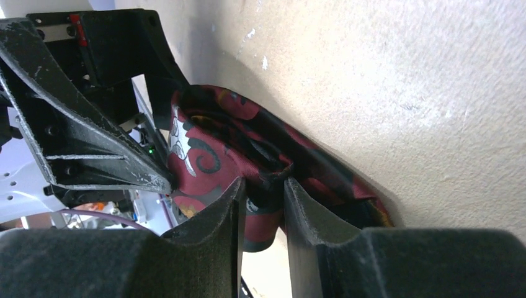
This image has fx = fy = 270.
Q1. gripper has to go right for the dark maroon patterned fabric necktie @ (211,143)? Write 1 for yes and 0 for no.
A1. 0

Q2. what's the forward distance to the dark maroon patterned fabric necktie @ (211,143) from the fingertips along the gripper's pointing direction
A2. Approx. 15 millimetres.

